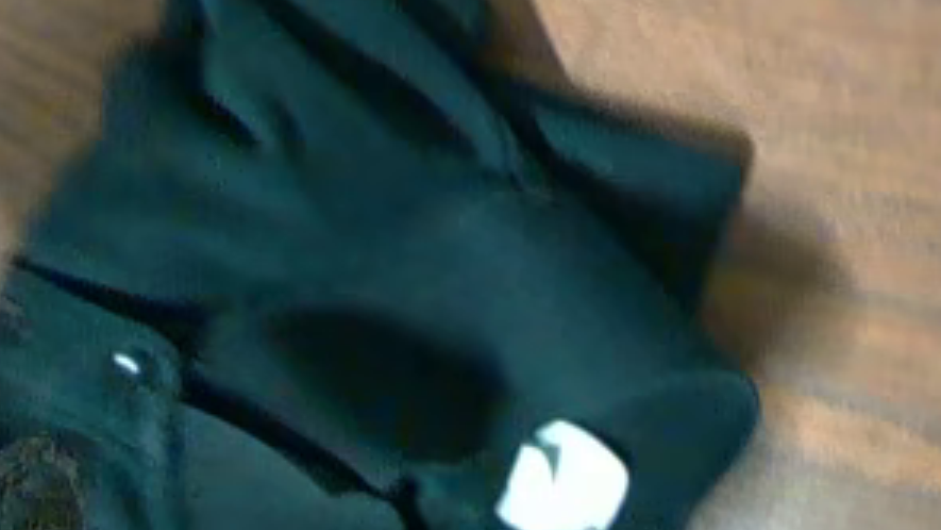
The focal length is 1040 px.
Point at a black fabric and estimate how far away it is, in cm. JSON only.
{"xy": [365, 253], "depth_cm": 29.2}
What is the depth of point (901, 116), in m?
0.296
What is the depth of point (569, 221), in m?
0.287
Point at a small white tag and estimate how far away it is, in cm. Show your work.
Position in the image: (566, 486)
Edge pixels: (515, 464), (618, 516)
Span in pixels = sqrt((618 - 515)**2 + (516 - 464)**2) = 115 px
Real span ~ 2.9 cm
Distance from the camera = focal length * real span / span in pixels = 1040 * 2.9 / 115 = 26.2 cm
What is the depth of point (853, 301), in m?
0.292
